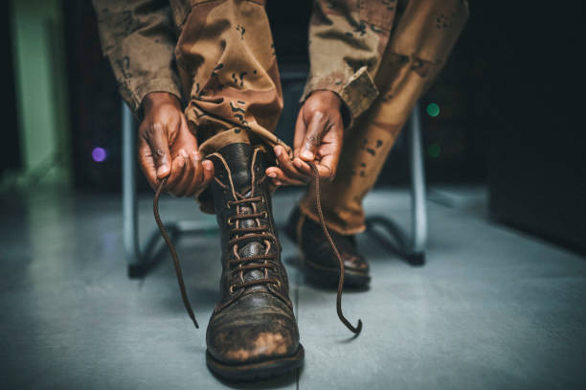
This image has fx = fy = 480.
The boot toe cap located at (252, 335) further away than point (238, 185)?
No.
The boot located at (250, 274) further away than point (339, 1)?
No.
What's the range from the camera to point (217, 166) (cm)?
Approx. 60.8 cm.
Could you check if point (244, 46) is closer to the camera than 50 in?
Yes.
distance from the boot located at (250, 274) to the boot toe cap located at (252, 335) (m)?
Approx. 0.087 m.
